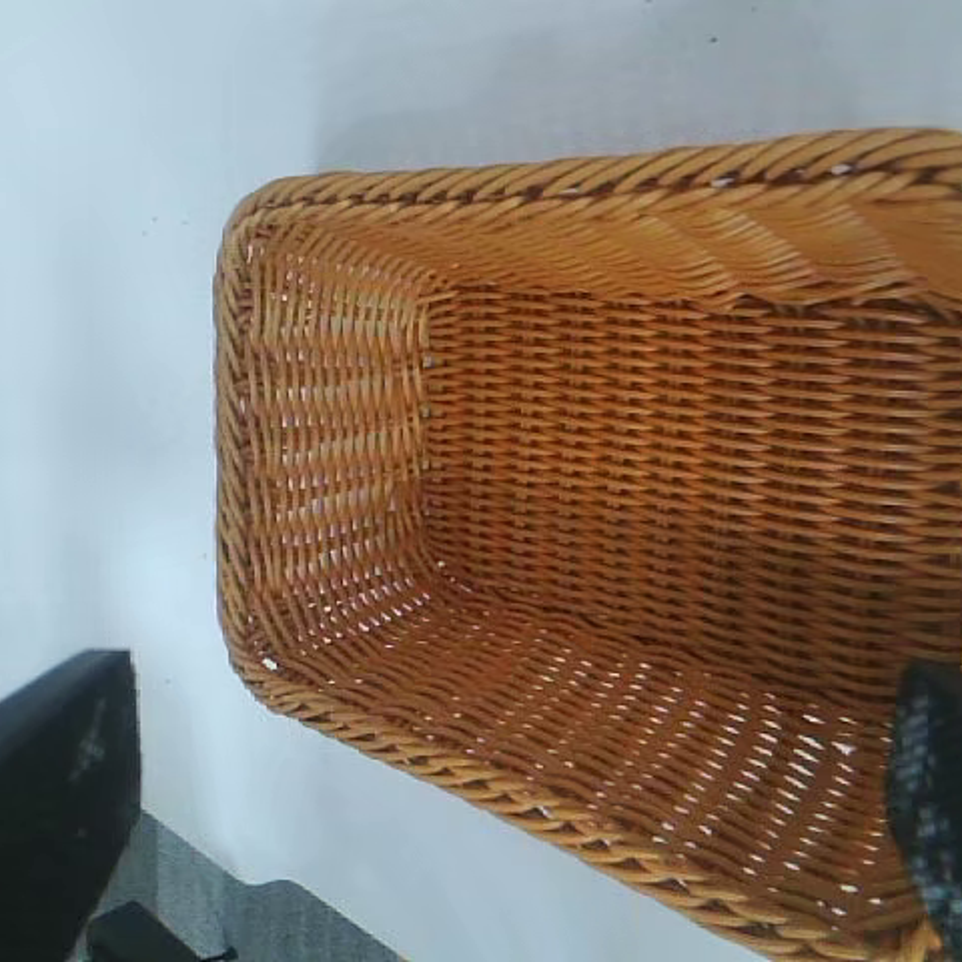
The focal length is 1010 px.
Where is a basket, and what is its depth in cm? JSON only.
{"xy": [620, 459], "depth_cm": 35.6}
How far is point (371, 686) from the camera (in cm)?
36.1
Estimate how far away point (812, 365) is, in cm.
30.8
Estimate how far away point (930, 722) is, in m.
0.111
